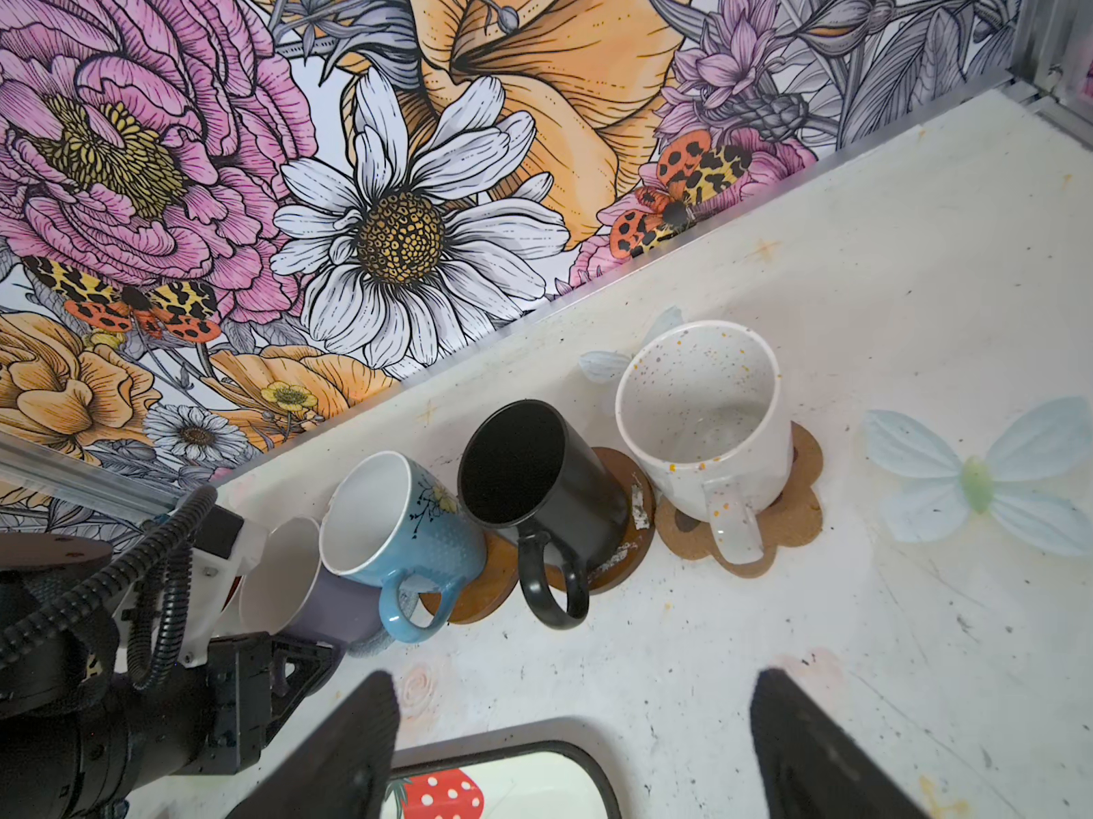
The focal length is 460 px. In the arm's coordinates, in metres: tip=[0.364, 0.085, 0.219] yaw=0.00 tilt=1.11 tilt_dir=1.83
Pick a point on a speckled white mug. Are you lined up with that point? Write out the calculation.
Speckled white mug: at (730, 453)
Going straight down, the gripper lands at: (747, 731)
Gap right in the picture ≈ 0.031 m, ignoring height (the point only appears left of the landing spot because of the viewpoint)
Gap up in the picture ≈ 0.103 m
Picture right, in the arm's axes = (cos(yaw), sin(yaw)) = (cos(0.00), sin(0.00)) = (1.000, 0.000)
Picture up, in the arm's axes = (-sin(yaw), cos(yaw)) = (0.000, 1.000)
Move = gap right · picture right + gap up · picture up = 0.031 · (1.000, 0.000) + 0.103 · (0.000, 1.000) = (0.031, 0.103) m
New position = tip + move = (0.364, 0.085) + (0.031, 0.103) = (0.395, 0.188) m
Length of the move = √(0.031² + 0.103²) = 0.108 m
Lined up (within 0.02 m)? 0.108 ≥ 0.02, so no
